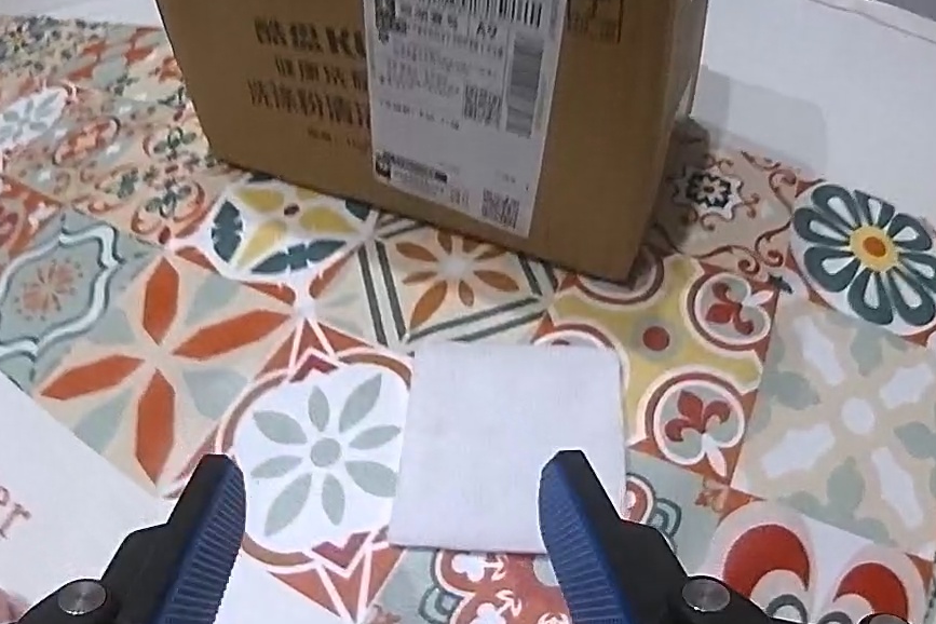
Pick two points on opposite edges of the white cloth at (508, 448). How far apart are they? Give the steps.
Physical size ≈ 7.8 cm
Edges: (402, 444), (624, 453)
Size in the image = √((624 − 402)² + (453 − 444)²) = 222 px
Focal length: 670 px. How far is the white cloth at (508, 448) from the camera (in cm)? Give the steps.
Distance = focal length × physical size ÷ size in the image = 670 × 7.8 ÷ 222 = 23.5 cm
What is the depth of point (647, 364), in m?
0.240
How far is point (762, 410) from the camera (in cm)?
21.9
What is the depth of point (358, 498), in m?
0.222
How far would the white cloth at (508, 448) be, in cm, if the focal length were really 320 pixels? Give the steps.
Distance = focal length × physical size ÷ size in the image = 320 × 7.8 ÷ 222 = 11.2 cm
